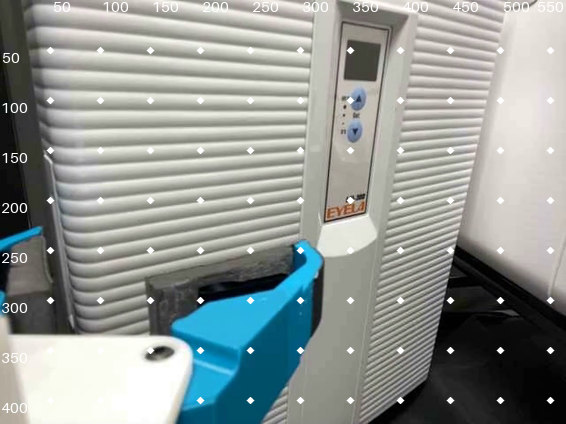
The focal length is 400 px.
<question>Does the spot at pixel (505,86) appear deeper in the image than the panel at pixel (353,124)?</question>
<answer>Yes</answer>
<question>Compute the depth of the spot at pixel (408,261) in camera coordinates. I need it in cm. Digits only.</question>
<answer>31.6</answer>
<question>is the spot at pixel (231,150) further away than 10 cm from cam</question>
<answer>Yes</answer>
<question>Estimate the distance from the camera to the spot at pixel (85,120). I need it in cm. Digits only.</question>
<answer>15.9</answer>
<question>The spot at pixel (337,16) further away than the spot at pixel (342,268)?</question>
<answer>No</answer>
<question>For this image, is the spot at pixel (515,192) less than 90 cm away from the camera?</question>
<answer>Yes</answer>
